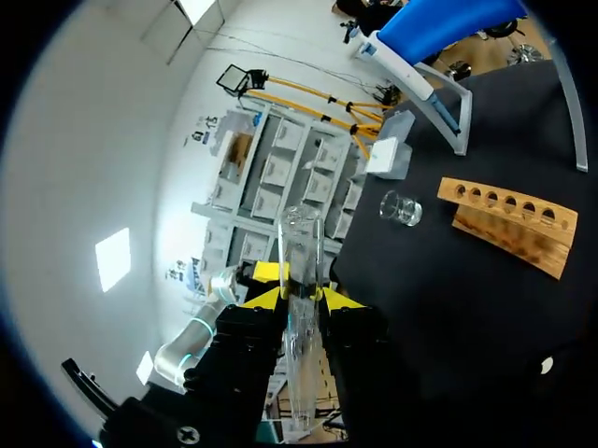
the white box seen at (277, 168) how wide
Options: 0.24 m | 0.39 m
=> 0.24 m
